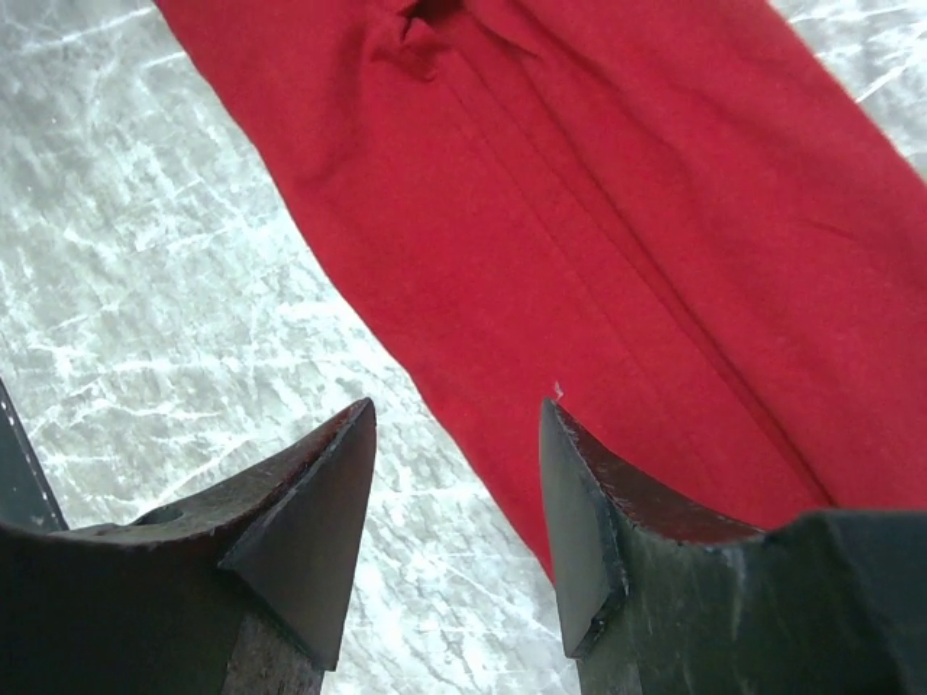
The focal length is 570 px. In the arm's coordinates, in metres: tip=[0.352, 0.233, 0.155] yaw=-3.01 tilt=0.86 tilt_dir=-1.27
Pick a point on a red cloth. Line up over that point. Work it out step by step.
Red cloth: at (623, 206)
Spot straight below the gripper: (523, 373)
Gap right in the picture ≈ 0.048 m
Gap up in the picture ≈ 0.078 m
Picture right, in the arm's axes = (cos(yaw), sin(yaw)) = (cos(-3.01), sin(-3.01)) = (-0.991, -0.131)
Picture up, in the arm's axes = (-sin(yaw), cos(yaw)) = (0.131, -0.991)
Move = gap right · picture right + gap up · picture up = 0.048 · (-0.991, -0.131) + 0.078 · (0.131, -0.991) = (-0.037, -0.084) m
Target = tip + move = (0.352, 0.233) + (-0.037, -0.084) = (0.315, 0.149) m
Distance to move = √((-0.037)² + (-0.084)²) = 0.092 m
Lined up before the move (within 0.02 m)? 0.092 ≥ 0.02, so no
